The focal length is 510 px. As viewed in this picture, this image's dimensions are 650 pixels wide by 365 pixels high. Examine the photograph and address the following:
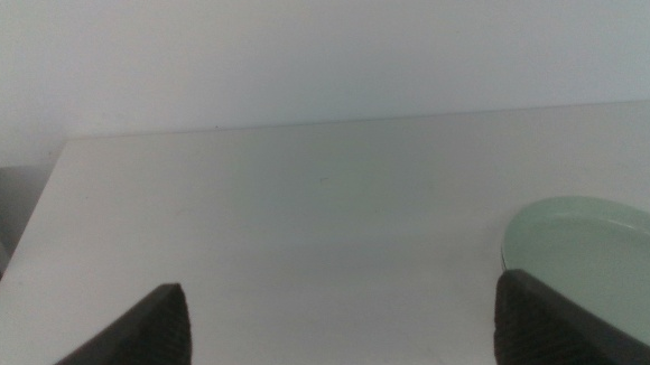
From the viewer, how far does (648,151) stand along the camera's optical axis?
0.62 meters

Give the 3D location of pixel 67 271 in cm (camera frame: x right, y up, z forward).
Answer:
(-22.3, -7.7, 44.5)

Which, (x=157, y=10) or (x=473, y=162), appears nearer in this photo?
(x=157, y=10)

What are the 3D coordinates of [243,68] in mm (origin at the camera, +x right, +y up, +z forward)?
(-95, 133, 597)

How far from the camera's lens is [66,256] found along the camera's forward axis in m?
0.46

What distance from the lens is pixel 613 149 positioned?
2.034 feet

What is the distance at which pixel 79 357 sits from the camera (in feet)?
0.28

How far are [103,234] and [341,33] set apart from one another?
33.4 centimetres

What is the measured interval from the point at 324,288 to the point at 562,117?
445 millimetres

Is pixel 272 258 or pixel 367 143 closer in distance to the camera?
pixel 272 258

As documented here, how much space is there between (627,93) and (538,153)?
19.5cm

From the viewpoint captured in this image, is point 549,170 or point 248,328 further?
point 549,170

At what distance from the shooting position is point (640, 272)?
0.45 meters

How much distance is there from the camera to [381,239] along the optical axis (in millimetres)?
478

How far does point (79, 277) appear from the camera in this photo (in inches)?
17.27

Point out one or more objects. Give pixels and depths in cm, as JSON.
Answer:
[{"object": "green bowl", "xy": [600, 261], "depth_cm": 46.0}]

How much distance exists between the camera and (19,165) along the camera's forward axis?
24.89 inches

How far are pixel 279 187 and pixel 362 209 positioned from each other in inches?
3.72
